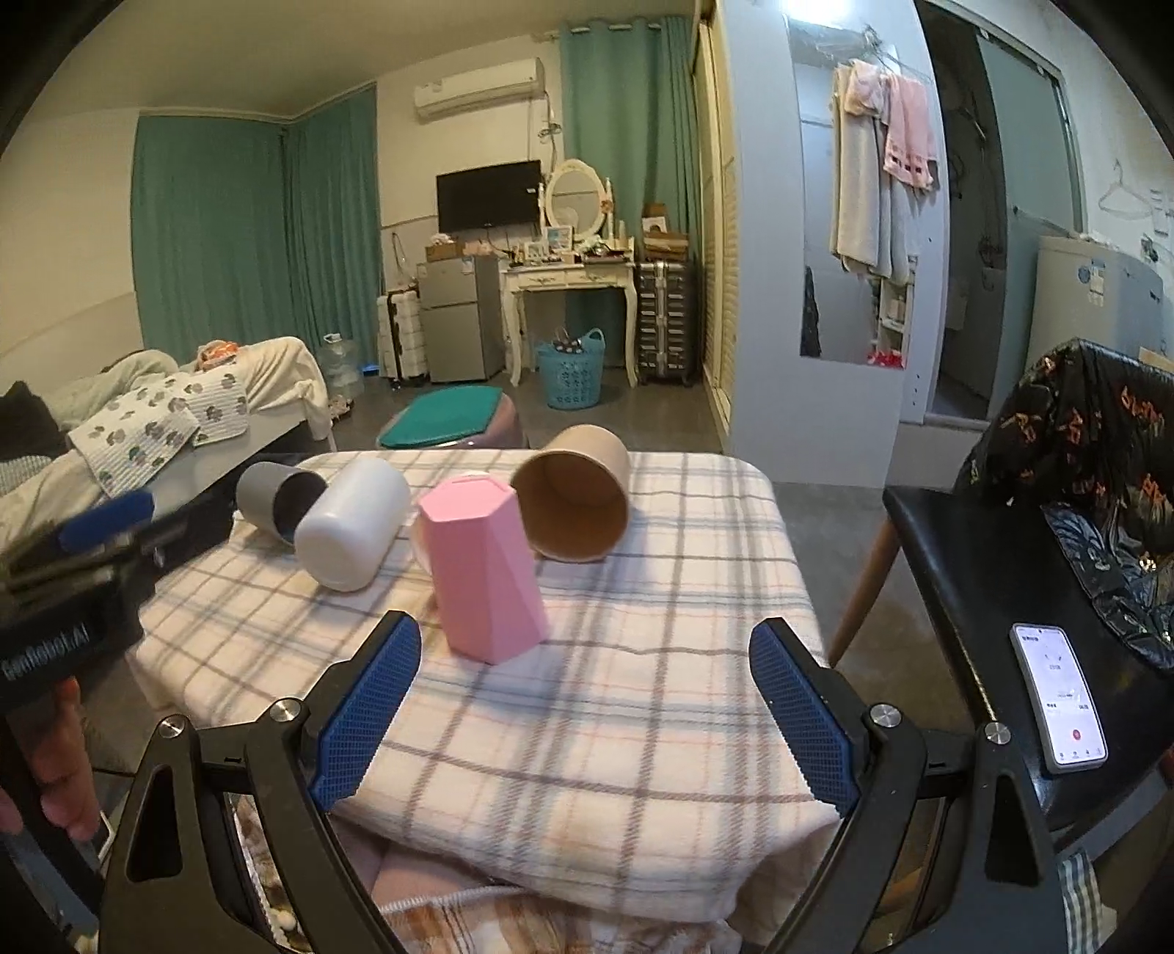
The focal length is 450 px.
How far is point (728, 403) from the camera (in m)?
1.715
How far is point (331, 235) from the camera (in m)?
2.769
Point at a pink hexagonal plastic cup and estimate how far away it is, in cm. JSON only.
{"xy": [470, 531], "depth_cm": 21.5}
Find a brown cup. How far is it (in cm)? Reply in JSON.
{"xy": [572, 488], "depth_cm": 39.0}
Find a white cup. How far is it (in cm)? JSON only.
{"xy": [344, 538], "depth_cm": 27.8}
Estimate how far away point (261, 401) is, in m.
1.319
